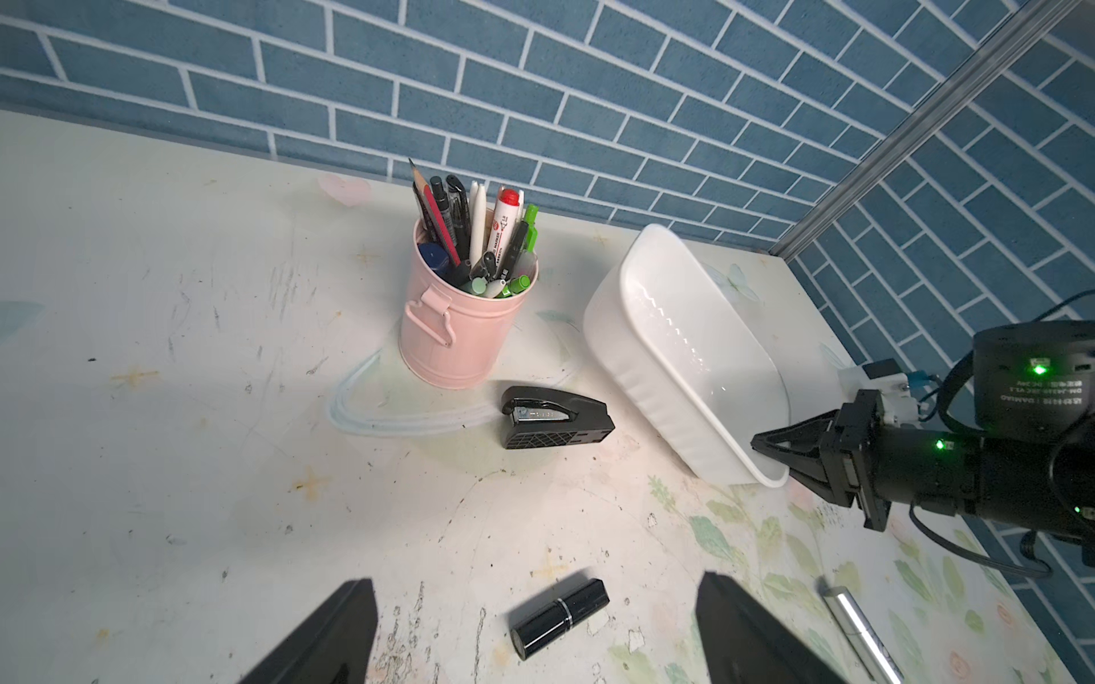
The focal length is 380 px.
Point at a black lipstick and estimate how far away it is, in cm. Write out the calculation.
Location: (560, 616)
Endpoints: (514, 646), (604, 585)
Apparent size = √((604 − 514)² + (646 − 585)²) = 109 px
Physical size ≈ 7.6 cm
Distance from the camera = focal length × physical size / apparent size = 380 × 7.6 / 109 = 26.5 cm
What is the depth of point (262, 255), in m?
0.346
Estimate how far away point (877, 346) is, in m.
0.670
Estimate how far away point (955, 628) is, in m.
0.435
